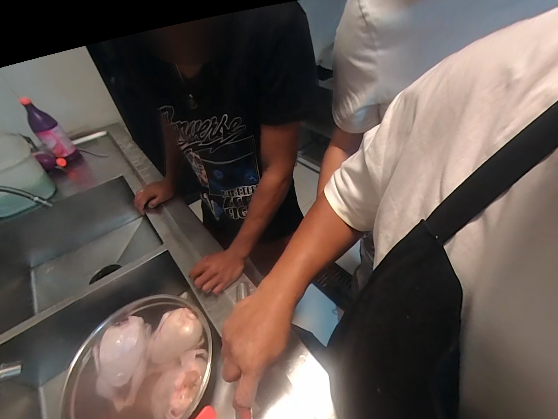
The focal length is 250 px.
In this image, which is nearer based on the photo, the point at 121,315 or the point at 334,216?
the point at 334,216

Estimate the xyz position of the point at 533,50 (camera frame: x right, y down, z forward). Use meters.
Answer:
(0.159, -0.099, 0.156)

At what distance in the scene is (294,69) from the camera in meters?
0.469

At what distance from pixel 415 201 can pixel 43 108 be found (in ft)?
4.694

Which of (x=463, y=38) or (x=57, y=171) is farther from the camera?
(x=57, y=171)

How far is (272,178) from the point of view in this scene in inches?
20.39

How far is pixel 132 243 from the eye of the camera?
97.1 cm

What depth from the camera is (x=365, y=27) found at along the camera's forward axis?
1.188 ft

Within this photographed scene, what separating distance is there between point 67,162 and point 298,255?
3.656 ft

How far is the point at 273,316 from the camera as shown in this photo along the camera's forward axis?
1.107 feet

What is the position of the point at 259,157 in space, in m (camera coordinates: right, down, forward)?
(-0.045, -0.118, 0.563)

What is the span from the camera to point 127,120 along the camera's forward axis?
143.6 centimetres

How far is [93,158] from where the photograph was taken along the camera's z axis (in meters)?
1.077

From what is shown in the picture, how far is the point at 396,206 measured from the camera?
249 mm

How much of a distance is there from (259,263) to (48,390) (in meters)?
0.601

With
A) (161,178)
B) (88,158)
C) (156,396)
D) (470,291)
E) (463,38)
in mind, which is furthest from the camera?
(88,158)

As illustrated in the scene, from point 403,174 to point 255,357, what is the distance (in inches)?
10.67

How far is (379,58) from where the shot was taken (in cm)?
37.1

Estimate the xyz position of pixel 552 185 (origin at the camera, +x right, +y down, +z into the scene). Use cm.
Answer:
(14.9, -1.3, 13.6)

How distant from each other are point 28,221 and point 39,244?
92mm

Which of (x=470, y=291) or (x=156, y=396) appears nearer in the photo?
(x=470, y=291)

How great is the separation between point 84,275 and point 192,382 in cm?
62.4

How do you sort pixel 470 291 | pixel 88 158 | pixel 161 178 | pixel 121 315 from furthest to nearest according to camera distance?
pixel 88 158 → pixel 161 178 → pixel 121 315 → pixel 470 291
